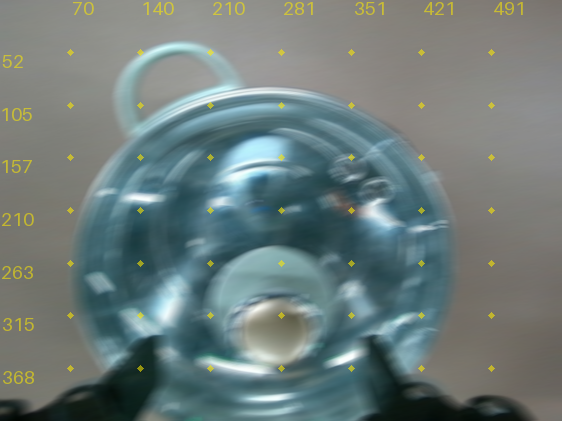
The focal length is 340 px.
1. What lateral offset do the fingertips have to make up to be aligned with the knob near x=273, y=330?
right: 5 mm
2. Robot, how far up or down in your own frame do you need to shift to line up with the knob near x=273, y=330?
up: 5 mm
